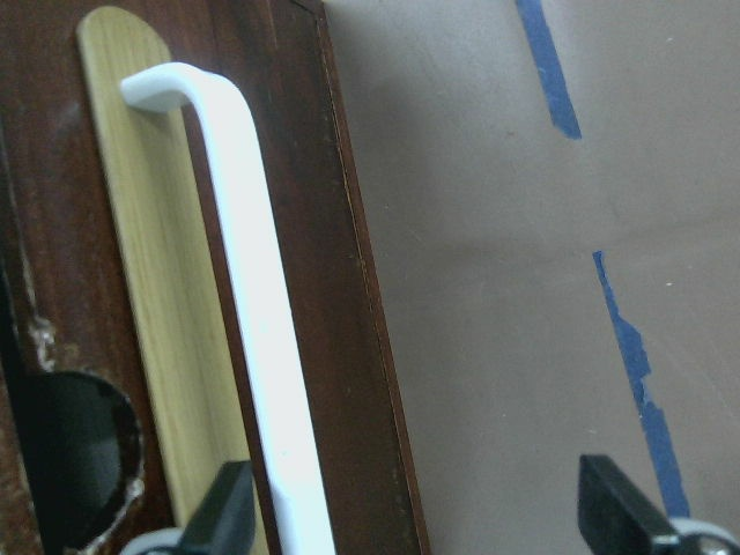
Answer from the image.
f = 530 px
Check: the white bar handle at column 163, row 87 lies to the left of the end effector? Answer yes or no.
Yes.

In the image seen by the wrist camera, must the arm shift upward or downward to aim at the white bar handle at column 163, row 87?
Up.

